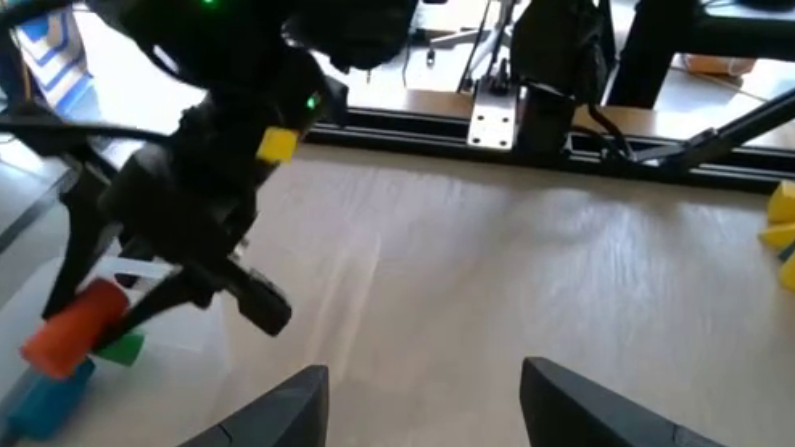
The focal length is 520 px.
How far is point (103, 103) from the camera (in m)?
2.55
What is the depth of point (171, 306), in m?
0.30
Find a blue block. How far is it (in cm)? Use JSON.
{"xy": [50, 402], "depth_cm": 35.7}
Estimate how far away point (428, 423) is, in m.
0.37
